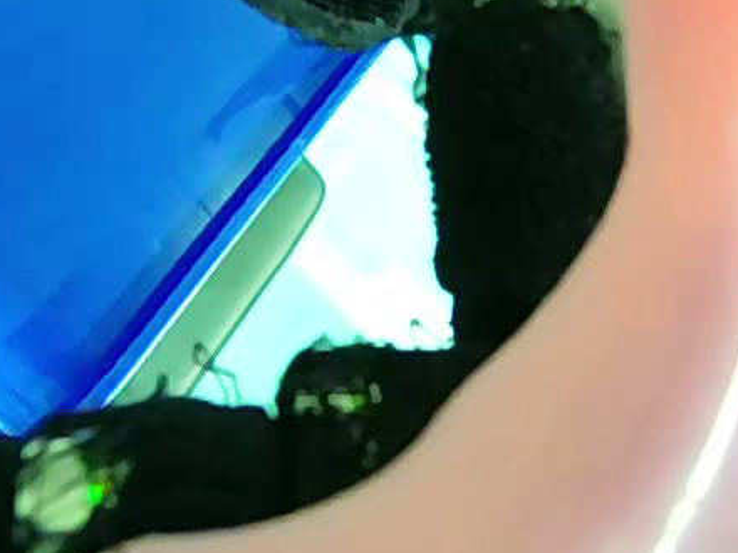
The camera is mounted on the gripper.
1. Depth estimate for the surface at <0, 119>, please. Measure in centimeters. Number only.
22.7
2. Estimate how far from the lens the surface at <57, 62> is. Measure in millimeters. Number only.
237
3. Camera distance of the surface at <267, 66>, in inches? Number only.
10.9
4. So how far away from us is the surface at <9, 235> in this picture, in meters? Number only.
0.225
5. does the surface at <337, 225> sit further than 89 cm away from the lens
No.
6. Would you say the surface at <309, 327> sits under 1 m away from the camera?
Yes.
